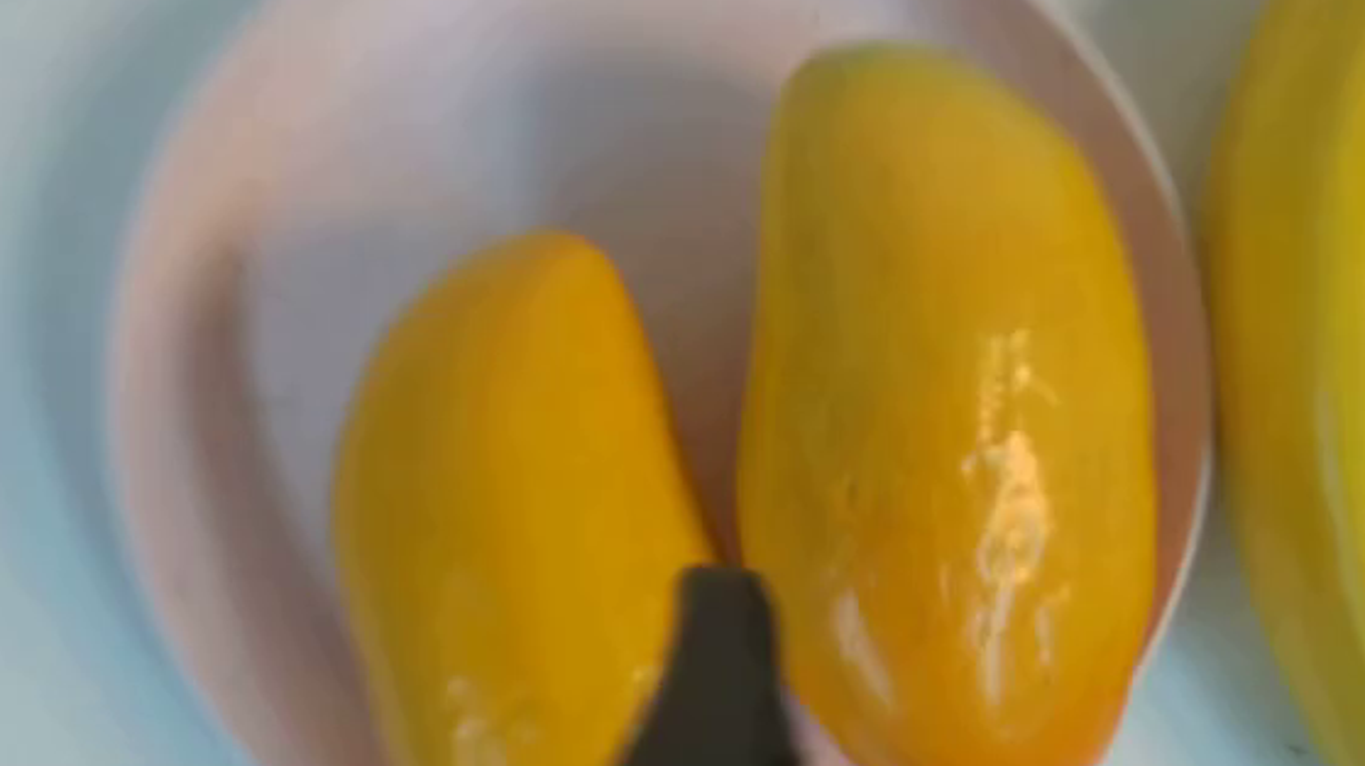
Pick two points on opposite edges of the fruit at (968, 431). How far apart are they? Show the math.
Physical size ≈ 6.1 cm
Endpoints: (744, 431), (1150, 431)
Apparent size = 1150 - 744 = 406 px
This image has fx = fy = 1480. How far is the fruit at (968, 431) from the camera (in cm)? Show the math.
Distance from the camera = focal length · physical size / apparent size = 1480 · 6.1 / 406 = 22.2 cm
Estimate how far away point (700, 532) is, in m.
0.23
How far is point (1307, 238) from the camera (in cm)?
23.3
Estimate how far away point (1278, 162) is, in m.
0.24
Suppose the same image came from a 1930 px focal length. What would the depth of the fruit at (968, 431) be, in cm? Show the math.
Distance from the camera = focal length · physical size / apparent size = 1930 · 6.1 / 406 = 29.0 cm
